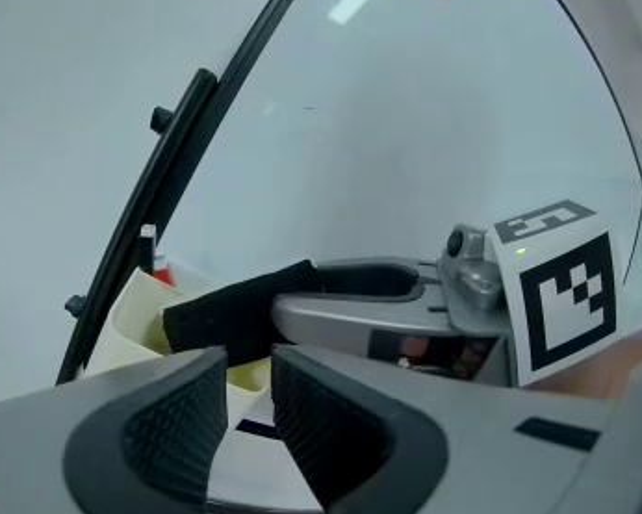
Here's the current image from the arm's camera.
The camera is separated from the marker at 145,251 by 17.9 cm.
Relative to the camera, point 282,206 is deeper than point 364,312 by 10.7 cm.
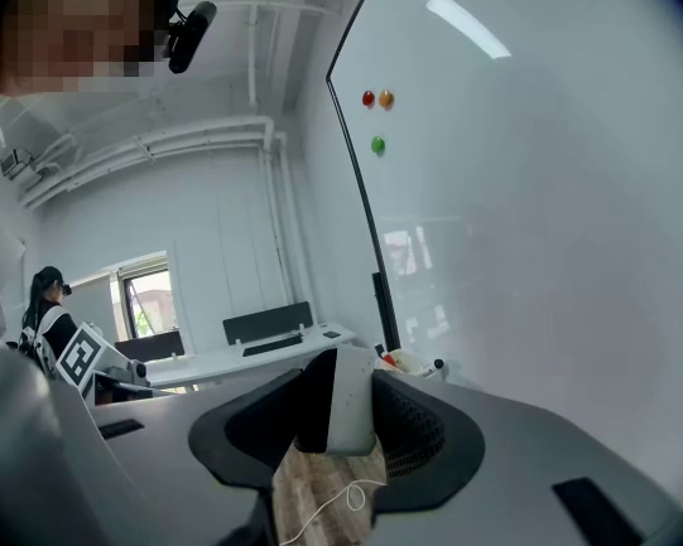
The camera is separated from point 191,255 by 155.3 cm.
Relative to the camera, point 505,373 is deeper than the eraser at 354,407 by 8.3 cm.
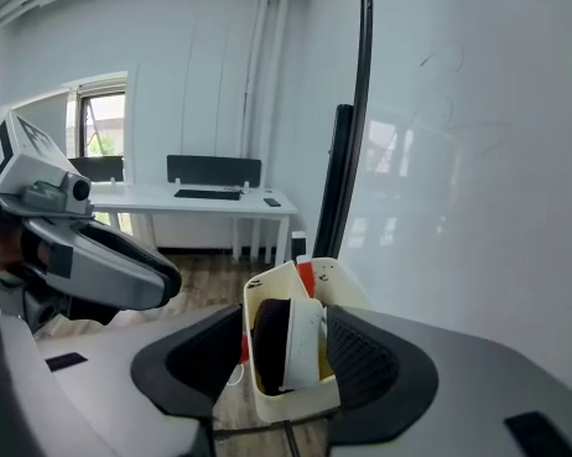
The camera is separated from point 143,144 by 130.7 cm.
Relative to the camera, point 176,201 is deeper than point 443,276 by 100.0 cm.
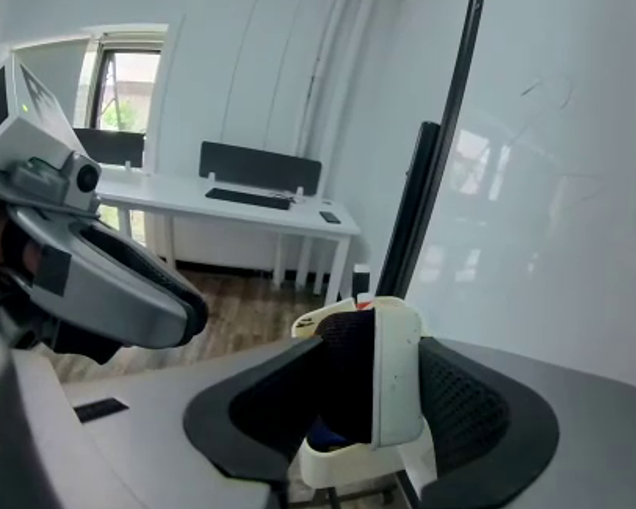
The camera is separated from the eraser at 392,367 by 9.0 cm.
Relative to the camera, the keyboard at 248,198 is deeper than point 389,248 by 110.8 cm.
